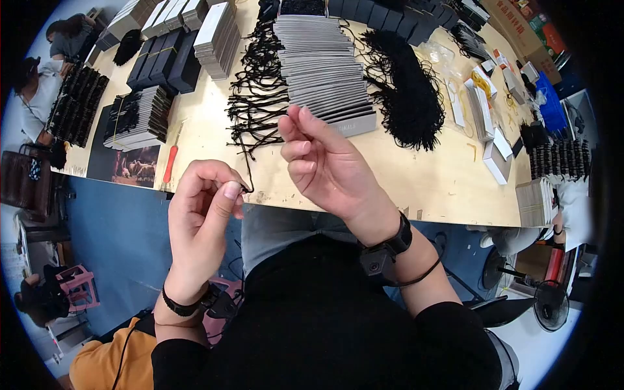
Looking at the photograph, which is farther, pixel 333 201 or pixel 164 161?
pixel 164 161

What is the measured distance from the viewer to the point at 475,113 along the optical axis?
0.30 metres

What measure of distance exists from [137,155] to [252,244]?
32.3cm

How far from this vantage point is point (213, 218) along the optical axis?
0.507 ft

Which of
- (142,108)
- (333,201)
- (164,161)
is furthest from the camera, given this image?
(164,161)

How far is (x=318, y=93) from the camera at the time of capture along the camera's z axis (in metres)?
0.28

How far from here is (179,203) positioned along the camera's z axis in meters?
0.14

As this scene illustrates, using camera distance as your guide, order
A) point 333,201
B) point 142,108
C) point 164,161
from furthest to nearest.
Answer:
1. point 164,161
2. point 142,108
3. point 333,201

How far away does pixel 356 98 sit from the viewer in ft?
0.92

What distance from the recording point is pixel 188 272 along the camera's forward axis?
0.15 meters

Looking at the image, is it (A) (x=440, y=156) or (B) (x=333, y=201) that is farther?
(A) (x=440, y=156)

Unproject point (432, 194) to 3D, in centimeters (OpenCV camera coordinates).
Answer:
(24.0, 0.2, 30.1)

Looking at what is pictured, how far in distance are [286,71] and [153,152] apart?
283mm

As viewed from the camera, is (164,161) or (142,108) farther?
(164,161)

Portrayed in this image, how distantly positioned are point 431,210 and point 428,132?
0.472 feet

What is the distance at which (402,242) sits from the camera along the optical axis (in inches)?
8.42

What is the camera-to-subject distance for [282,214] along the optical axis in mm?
438

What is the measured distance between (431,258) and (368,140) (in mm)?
219

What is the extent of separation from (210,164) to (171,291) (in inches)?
6.01

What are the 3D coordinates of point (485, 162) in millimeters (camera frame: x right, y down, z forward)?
(434, -74, 308)

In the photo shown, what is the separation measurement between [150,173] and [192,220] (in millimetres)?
245

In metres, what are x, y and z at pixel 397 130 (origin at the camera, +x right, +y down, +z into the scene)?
(0.168, -0.108, 0.301)

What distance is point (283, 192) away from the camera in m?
0.30
